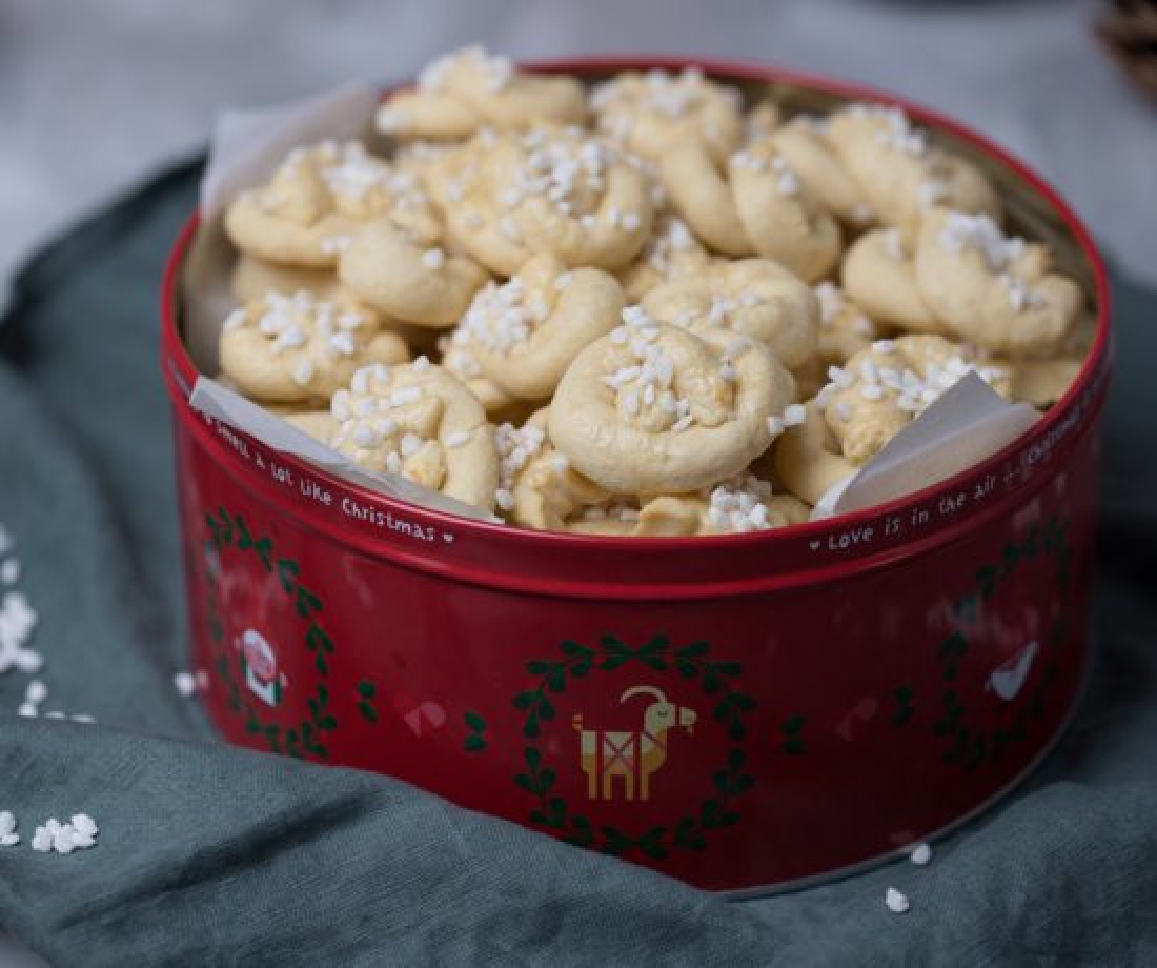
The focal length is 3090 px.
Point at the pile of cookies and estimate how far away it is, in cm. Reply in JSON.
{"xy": [632, 295], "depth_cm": 67.2}
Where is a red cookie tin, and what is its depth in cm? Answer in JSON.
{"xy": [667, 632], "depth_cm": 61.0}
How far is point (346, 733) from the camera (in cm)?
65.3
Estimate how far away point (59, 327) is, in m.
0.849
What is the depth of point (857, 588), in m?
0.614
